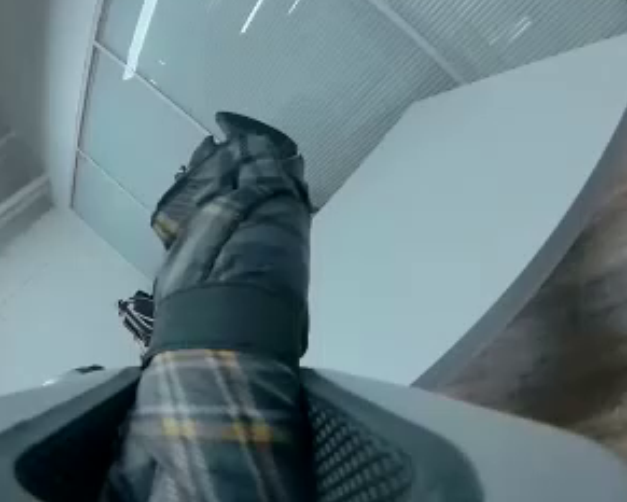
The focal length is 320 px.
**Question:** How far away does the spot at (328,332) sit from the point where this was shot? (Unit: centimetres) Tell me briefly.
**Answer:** The estimated depth of the spot at (328,332) from the camera is 67.1 cm.

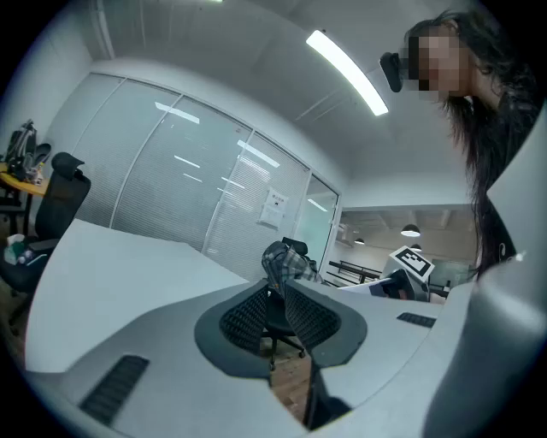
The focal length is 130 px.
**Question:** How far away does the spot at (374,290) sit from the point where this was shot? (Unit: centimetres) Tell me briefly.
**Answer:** The estimated depth of the spot at (374,290) from the camera is 13.8 cm.

